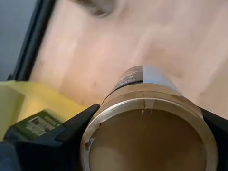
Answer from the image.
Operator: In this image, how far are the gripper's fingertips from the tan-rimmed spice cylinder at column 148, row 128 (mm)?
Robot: 45
